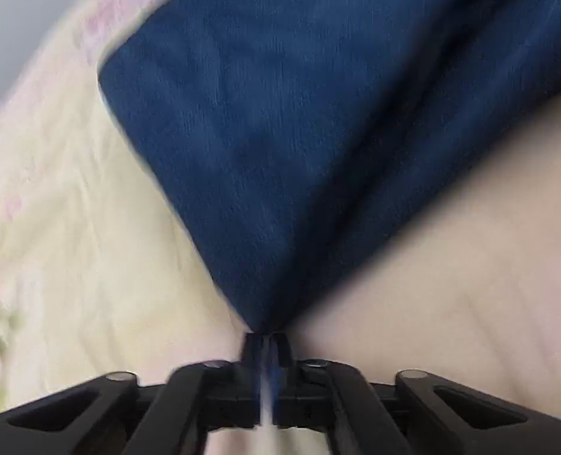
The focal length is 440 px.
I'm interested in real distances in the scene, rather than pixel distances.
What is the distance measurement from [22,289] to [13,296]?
0.016m

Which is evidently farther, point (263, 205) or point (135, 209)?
point (135, 209)

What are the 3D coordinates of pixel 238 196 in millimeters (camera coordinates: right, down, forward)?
(-15, -11, 152)

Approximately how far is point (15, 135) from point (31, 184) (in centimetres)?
22.9

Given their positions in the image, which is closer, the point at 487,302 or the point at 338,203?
the point at 487,302

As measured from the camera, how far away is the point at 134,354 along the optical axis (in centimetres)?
16.9

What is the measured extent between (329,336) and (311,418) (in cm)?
3.0

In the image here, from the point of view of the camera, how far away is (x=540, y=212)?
0.095m

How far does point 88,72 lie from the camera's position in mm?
414

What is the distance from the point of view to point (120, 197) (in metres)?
0.232

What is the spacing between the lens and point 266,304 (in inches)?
5.40

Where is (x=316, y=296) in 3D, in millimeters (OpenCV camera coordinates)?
(11, 21, 134)

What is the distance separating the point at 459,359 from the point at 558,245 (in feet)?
0.117

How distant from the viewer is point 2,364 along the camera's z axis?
0.796ft

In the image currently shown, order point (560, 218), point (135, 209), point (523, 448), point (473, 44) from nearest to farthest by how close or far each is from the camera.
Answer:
point (523, 448) → point (560, 218) → point (473, 44) → point (135, 209)

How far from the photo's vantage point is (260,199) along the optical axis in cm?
14.6

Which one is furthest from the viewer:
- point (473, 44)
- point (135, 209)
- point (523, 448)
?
point (135, 209)

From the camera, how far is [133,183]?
0.229m

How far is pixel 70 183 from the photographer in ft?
0.962

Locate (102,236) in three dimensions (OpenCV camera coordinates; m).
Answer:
(-0.096, 0.005, 0.226)

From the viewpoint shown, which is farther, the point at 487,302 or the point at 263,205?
the point at 263,205

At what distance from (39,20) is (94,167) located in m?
1.866

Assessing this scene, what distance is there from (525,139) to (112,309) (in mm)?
179
